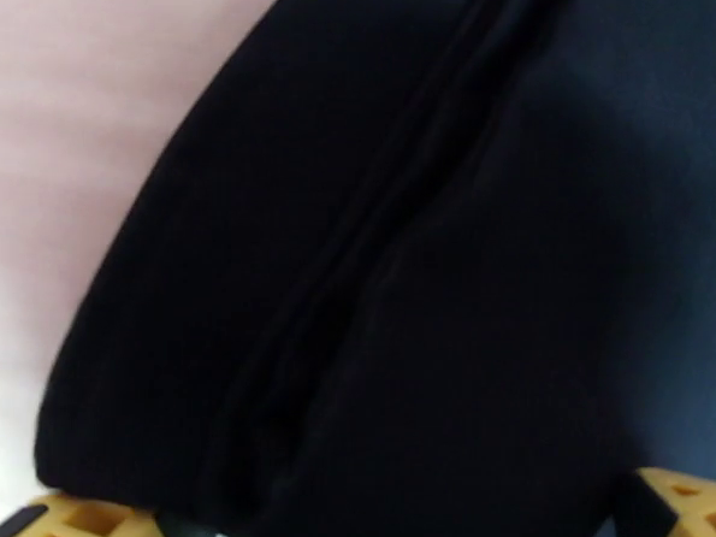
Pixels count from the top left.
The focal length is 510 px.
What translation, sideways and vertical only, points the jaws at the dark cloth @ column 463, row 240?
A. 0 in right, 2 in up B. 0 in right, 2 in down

A.

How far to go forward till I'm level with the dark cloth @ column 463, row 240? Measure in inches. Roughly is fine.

1 in

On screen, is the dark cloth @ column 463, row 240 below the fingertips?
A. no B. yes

A.

